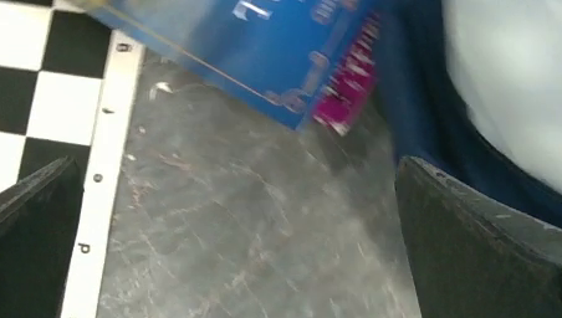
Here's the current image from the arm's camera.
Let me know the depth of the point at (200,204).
11.3 inches

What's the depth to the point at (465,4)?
9.5 inches

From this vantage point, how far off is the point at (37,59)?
11.3 inches

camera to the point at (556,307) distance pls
3.1 inches

